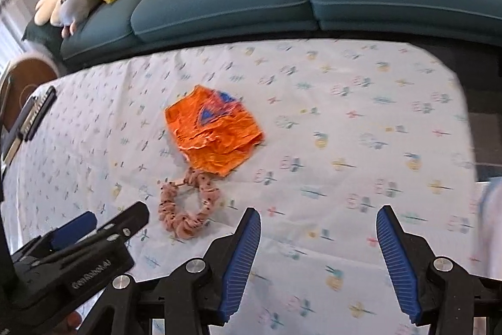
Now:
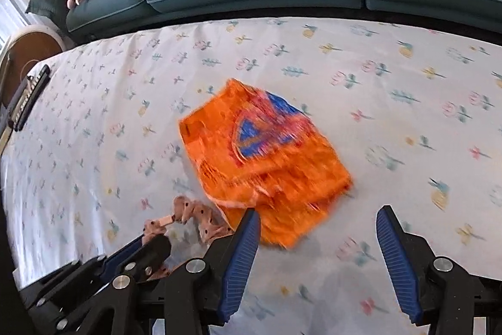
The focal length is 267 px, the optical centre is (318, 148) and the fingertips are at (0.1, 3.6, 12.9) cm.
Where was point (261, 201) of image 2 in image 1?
[208, 145]
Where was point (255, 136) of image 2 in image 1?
[210, 117]
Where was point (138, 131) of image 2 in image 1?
[136, 124]
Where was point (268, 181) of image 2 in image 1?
[212, 134]
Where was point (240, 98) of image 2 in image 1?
[202, 96]
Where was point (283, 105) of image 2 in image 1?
[227, 97]
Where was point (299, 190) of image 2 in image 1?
[232, 142]
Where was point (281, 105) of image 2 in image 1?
[225, 97]
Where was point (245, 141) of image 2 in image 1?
[203, 120]
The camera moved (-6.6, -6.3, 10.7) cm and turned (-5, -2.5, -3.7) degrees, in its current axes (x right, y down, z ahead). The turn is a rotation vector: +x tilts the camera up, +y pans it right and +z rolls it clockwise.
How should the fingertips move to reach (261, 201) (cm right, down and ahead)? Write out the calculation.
Match in image 1: (208, 145)
Lens distortion: small
Without the rotation = (208, 145) rotated by (5, 2.5, 3.7) degrees = (222, 115)
Disparity in y = 115 − 201 = -86 px
Pixels from centre = 115 − 148 = -33 px
Depth = (focal length × move down − pixels from centre × move ahead) ÷ disparity = (267 × (-6.3) − (-33) × 10.7) ÷ (-86) = (-1682.1 − (-353.1)) ÷ (-86) = -1329 ÷ (-86) = 15.5 cm
Right of the camera ≈ -3.4 cm
Down from the camera ≈ 3.2 cm
From the fingertips = (right, down, depth) − fingertips = (-3.4, 3.2, 15.5) − (0.1, 3.6, 12.9) = (-3.5, -0.4, 2.6) cm
Between the fingers? no
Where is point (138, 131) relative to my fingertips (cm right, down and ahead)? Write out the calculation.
Match in image 1: (136, 124)
Lens distortion: too large to triangulate
Estimated depth ≈ 22.9 cm
Right of the camera ≈ -18.6 cm
Down from the camera ≈ -1.8 cm
From the fingertips = (right, down, depth) − fingertips = (-18.6, -1.8, 22.9) − (0.1, 3.6, 12.9) = (-18.7, -5.4, 10.0) cm
Between the fingers? no
